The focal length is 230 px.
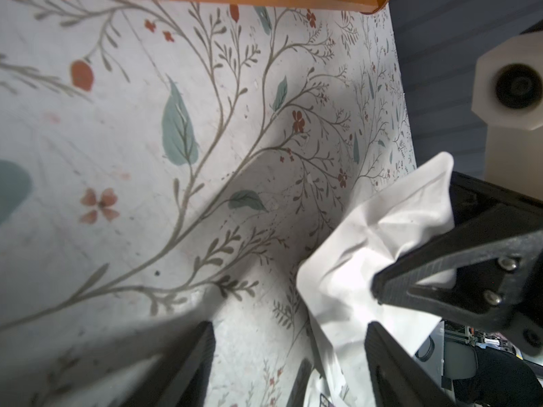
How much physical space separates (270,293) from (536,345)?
0.133m

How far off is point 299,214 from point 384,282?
68mm

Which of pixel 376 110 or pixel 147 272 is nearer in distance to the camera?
pixel 147 272

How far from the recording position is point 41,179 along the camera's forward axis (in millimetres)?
67

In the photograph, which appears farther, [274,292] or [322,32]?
[322,32]

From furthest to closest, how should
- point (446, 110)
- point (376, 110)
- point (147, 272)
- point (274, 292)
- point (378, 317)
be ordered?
1. point (446, 110)
2. point (376, 110)
3. point (274, 292)
4. point (378, 317)
5. point (147, 272)

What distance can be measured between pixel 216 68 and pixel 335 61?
0.489ft

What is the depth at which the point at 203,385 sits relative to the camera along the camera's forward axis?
8.7 centimetres

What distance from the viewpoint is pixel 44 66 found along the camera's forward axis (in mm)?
69

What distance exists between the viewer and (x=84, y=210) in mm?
73

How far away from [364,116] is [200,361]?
0.904 feet

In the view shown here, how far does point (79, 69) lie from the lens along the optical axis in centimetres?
7.4

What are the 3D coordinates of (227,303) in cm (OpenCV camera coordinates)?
(-2.0, 4.4, 10.9)

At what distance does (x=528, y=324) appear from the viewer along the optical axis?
0.100m

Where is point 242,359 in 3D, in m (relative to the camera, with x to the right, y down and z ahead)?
(-0.014, 0.071, 0.113)

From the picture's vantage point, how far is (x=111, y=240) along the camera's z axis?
0.078 m

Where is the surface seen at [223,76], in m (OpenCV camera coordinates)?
(-0.023, -0.058, 0.115)

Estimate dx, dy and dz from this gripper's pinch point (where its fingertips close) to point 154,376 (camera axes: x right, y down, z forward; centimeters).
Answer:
(-4.8, 0.7, -1.1)

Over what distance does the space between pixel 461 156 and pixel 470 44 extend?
0.722ft

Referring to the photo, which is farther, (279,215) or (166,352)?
(279,215)

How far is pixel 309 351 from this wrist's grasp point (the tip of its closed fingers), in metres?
0.079

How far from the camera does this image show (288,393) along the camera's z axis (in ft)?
0.450

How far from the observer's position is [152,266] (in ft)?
0.282

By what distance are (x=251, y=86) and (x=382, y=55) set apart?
324 millimetres

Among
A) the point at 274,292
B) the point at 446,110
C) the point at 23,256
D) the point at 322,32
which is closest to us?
the point at 23,256

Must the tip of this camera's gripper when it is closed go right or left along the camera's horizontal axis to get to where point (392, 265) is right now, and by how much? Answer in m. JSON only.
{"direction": "right", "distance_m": 0.050}

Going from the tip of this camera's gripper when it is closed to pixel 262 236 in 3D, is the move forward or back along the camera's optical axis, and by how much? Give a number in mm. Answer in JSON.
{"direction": "forward", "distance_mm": 34}
